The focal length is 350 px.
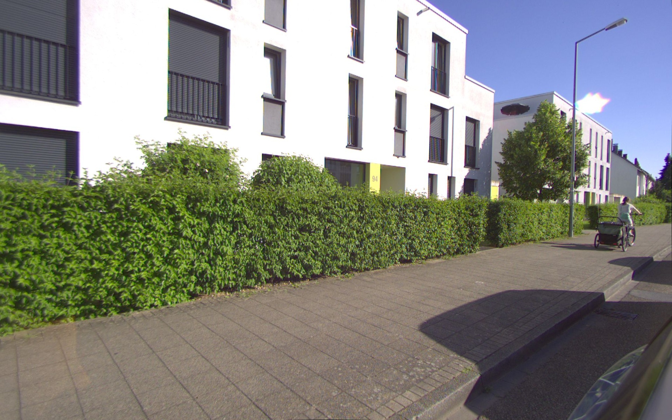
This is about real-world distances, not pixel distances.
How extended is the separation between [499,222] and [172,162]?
9.60m

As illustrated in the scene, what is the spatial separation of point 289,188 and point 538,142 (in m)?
14.5

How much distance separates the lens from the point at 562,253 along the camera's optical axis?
377 inches

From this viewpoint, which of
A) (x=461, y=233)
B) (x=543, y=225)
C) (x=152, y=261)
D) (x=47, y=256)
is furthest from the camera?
(x=543, y=225)

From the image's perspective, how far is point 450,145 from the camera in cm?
1541

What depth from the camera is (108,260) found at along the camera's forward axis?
3.94m

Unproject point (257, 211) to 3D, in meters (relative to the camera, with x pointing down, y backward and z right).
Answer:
(0.08, -5.16, -1.10)

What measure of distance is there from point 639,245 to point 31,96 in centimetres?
1765

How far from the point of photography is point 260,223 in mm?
5225

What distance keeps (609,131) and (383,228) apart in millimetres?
40020

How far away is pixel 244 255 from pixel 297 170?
2390 millimetres

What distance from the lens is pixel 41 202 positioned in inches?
139

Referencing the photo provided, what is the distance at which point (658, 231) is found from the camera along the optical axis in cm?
1854

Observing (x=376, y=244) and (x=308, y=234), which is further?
(x=376, y=244)

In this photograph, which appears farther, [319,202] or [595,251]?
[595,251]

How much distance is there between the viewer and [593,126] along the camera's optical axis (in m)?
31.4

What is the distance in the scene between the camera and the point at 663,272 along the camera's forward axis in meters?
8.15

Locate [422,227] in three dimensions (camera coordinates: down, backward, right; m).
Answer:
(0.46, -7.81, 2.05)

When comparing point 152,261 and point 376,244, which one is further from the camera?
point 376,244

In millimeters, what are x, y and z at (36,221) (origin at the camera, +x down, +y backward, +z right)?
(147, -3522, -2987)

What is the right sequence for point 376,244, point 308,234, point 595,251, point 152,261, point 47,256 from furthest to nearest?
point 595,251, point 376,244, point 308,234, point 152,261, point 47,256

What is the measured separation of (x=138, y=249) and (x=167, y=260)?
0.36m

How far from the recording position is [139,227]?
161 inches
